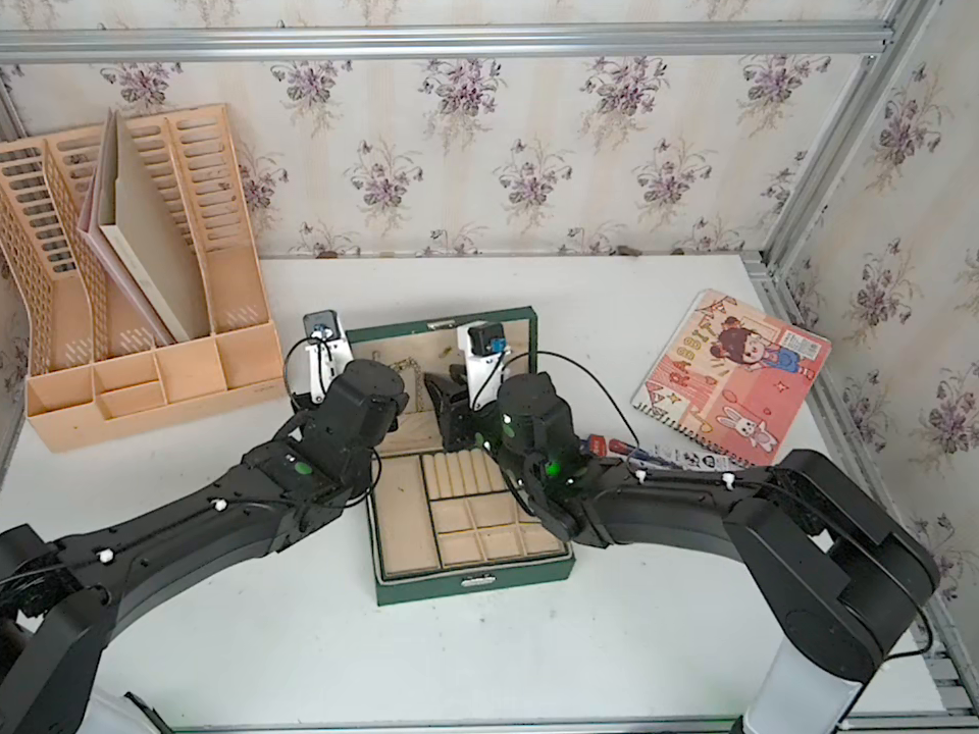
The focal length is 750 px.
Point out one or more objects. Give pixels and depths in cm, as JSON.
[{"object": "peach plastic file organizer", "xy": [121, 256], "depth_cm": 87.7}, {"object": "beige folder in organizer", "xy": [137, 216], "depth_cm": 101.4}]
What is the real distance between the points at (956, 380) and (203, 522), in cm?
91.0
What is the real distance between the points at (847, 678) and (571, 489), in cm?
26.3
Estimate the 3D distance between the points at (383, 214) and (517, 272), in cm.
23.9
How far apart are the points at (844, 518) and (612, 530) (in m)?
0.199
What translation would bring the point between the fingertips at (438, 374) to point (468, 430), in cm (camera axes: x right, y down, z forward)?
2.9, 5.6, -8.8
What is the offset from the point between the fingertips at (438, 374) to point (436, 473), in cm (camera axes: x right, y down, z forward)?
0.0, 12.3, 1.7
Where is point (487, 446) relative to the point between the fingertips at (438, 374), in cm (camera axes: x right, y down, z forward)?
4.7, 6.8, -11.6
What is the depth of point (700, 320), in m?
1.144
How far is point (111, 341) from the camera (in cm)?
111.1
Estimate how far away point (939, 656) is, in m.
0.858
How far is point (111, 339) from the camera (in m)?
1.113
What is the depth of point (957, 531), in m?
0.914
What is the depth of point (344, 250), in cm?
125.9
